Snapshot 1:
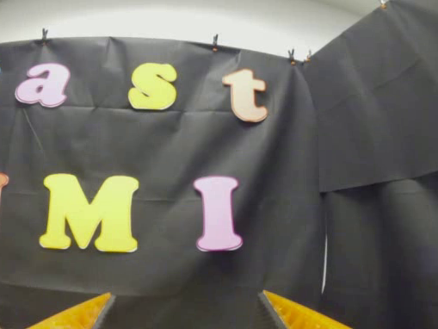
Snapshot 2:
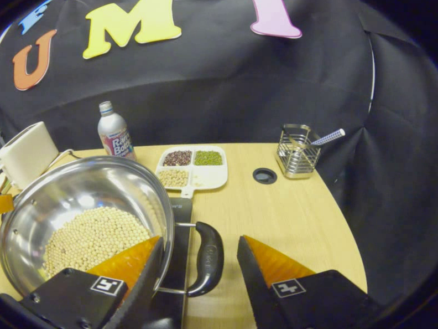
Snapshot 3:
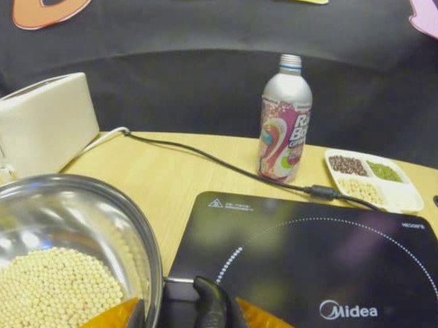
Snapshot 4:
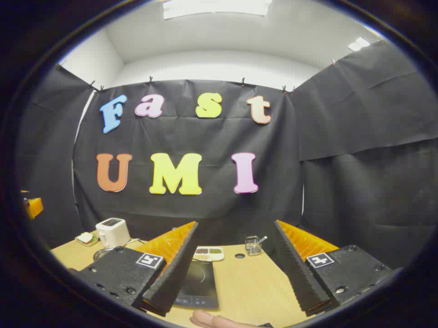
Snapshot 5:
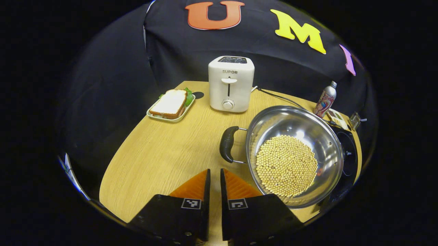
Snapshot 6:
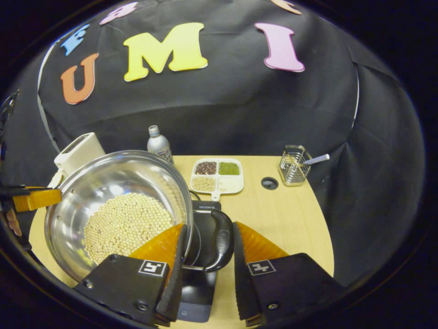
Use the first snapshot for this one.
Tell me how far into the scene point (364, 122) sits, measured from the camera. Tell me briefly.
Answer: It's roughly 92.0 centimeters from the lens.
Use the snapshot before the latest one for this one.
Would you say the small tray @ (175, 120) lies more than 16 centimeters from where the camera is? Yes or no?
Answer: Yes.
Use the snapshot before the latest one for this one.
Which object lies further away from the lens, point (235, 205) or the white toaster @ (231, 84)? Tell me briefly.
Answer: The white toaster @ (231, 84) is farther.
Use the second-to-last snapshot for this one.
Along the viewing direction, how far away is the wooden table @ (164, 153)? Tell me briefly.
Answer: That's 22.7 centimeters.
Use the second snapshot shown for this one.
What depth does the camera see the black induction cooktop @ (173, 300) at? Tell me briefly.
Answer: I'd say 13.5 centimeters.
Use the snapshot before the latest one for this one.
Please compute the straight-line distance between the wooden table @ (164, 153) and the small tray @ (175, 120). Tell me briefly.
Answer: Just about 11.2 centimeters.
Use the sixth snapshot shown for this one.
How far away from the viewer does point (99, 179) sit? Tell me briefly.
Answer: 21.7 centimeters, roughly.
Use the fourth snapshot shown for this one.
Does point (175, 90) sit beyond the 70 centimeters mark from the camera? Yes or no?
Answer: Yes.
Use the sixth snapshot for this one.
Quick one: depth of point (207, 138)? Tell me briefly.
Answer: The camera is 64.3 centimeters from point (207, 138).
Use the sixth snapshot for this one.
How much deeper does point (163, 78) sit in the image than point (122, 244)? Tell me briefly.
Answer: 32.1 centimeters more distance.
